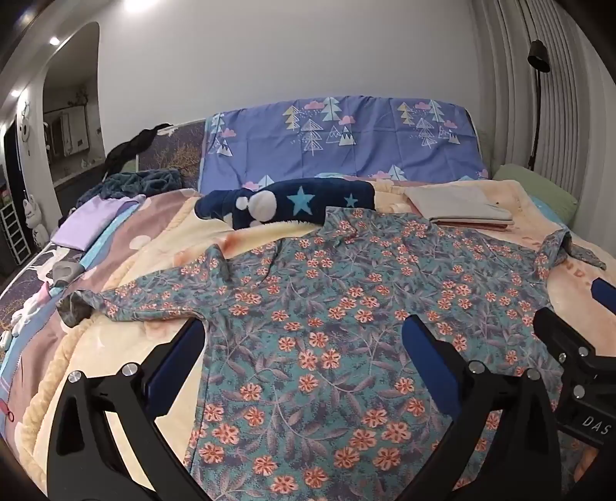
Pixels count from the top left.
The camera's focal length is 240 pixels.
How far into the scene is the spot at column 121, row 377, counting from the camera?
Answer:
2.1 inches
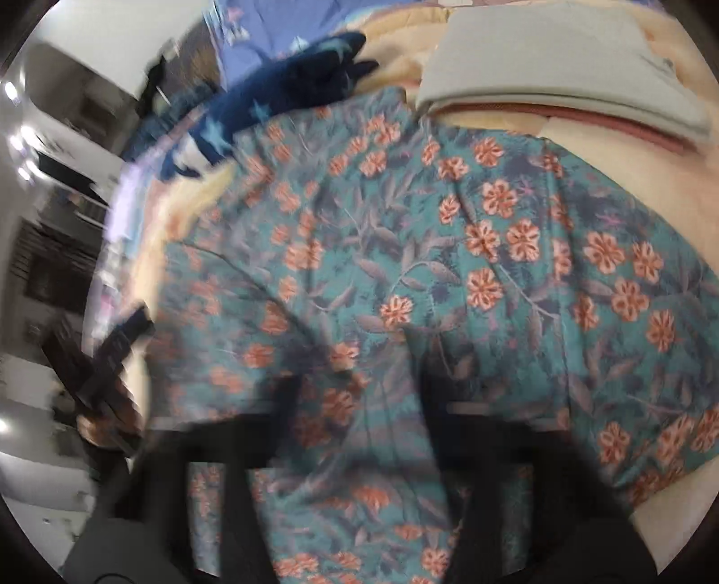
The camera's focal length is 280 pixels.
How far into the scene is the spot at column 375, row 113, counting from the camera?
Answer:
6.9 inches
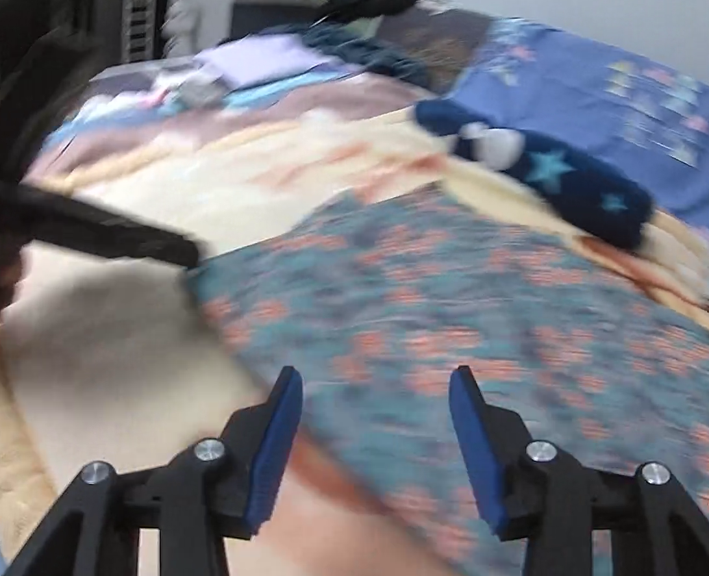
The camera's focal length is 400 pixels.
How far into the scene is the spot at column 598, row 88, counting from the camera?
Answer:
35.5 inches
